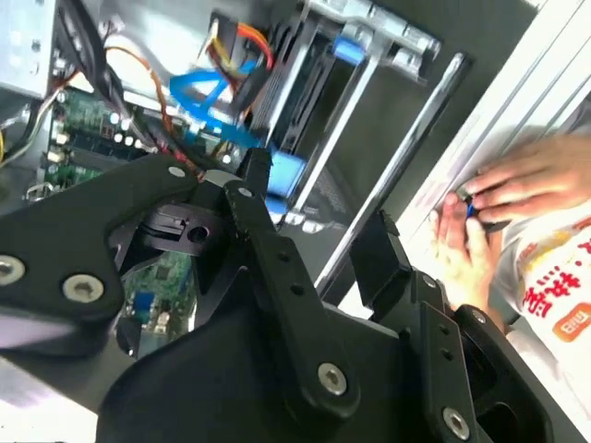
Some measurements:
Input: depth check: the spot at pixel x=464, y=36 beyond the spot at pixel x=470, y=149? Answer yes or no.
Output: No
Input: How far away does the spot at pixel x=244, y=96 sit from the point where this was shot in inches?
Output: Roughly 6.8 inches from the viewpoint.
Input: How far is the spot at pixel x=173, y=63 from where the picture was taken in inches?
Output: It's roughly 12.8 inches from the lens.
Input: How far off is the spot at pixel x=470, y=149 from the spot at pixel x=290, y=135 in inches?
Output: ~12.4 inches
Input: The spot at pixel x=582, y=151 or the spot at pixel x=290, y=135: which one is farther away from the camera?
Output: It's the spot at pixel x=582, y=151.
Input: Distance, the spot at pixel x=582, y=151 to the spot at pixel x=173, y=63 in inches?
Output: Roughly 18.4 inches.
